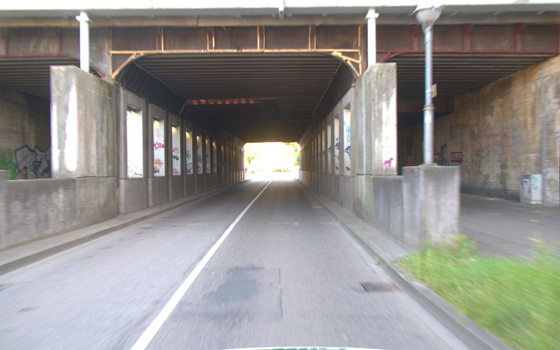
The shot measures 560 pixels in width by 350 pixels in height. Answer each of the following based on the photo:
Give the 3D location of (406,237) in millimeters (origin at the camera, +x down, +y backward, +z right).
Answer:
(1142, -8599, 2219)

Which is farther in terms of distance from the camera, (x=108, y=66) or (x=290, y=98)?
(x=290, y=98)

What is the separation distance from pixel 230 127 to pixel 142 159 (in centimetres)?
1963

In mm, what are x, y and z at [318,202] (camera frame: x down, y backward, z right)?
(1296, -20811, 1475)

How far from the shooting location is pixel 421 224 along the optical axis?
7539mm

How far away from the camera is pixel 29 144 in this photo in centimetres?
2099

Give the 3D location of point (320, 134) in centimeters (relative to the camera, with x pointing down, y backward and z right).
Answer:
(-208, -2738, 212)

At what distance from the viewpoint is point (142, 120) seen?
666 inches

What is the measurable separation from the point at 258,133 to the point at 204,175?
14.1m

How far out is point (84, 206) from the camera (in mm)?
11769

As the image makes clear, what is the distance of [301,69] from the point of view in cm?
1692

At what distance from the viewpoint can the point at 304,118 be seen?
34.1 meters

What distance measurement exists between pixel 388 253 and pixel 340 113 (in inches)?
423

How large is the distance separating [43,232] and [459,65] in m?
13.8

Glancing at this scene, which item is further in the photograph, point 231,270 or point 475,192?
point 475,192

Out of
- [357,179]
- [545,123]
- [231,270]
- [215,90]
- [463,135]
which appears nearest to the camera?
[231,270]

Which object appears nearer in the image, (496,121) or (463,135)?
(496,121)

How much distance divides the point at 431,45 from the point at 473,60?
893cm

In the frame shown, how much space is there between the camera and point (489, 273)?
524cm

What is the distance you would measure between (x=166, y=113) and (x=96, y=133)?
791 cm

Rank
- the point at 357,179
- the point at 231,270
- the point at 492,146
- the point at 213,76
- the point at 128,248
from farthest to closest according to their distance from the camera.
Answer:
1. the point at 492,146
2. the point at 213,76
3. the point at 357,179
4. the point at 128,248
5. the point at 231,270

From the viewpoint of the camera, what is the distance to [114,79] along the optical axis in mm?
14404

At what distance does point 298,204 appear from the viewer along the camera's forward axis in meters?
20.1
